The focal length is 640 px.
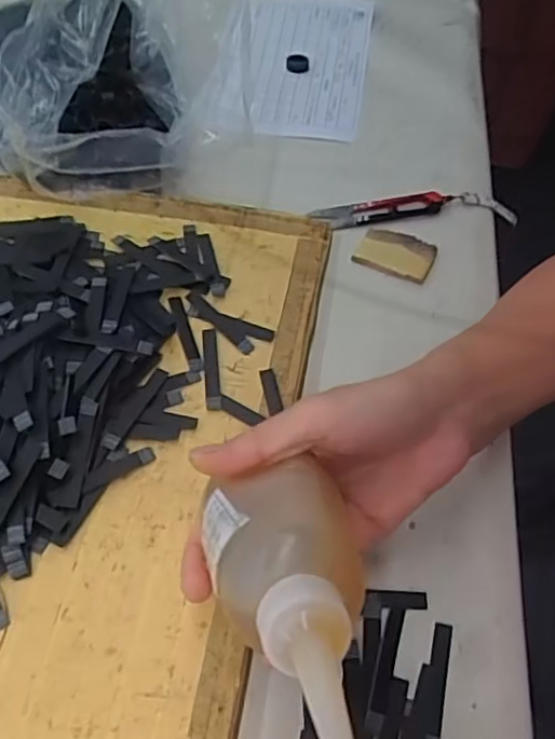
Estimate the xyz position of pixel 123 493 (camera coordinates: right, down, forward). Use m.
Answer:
(-0.085, 0.069, 0.357)

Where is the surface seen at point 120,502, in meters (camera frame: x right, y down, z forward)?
(-0.086, 0.073, 0.354)

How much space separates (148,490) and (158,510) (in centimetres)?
1.3

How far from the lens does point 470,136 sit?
1.885ft

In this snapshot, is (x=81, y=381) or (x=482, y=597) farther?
(x=81, y=381)

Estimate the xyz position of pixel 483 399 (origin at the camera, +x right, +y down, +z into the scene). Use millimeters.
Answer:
(106, 16, 331)

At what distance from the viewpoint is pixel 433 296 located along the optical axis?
18.37 inches

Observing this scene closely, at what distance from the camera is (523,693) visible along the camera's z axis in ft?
1.038

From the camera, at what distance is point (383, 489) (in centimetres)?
31.6

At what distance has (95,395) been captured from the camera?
0.374 metres

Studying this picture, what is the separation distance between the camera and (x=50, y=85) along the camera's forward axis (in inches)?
17.46

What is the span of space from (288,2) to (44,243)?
1.346 ft

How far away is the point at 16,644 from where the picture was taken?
1.025 feet

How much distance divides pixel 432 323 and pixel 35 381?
0.876 ft

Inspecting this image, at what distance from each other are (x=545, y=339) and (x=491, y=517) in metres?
0.108

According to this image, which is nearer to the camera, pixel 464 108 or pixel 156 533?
pixel 156 533

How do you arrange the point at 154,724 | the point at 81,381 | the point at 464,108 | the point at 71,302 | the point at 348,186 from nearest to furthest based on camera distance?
the point at 154,724 → the point at 81,381 → the point at 71,302 → the point at 348,186 → the point at 464,108

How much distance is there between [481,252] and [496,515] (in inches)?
8.59

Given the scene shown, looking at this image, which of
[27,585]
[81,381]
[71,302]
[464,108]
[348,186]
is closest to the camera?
[27,585]

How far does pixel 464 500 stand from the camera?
0.360m

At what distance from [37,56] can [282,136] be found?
0.205 metres

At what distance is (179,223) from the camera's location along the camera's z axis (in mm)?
472

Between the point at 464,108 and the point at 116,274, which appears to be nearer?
the point at 116,274
